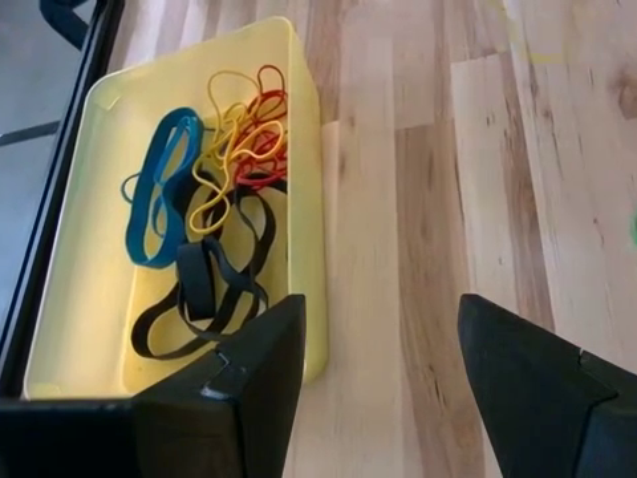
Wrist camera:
Is the shallow translucent yellow plastic bin at (85, 364) on the gripper's right or left side?

left

How far is it, along the gripper's heading, from the fingertips to the shallow translucent yellow plastic bin at (85, 364), in centimetres?

15.8

To center the gripper's aim on the shallow translucent yellow plastic bin at (85, 364), which vertical direction in the camera picture?

down

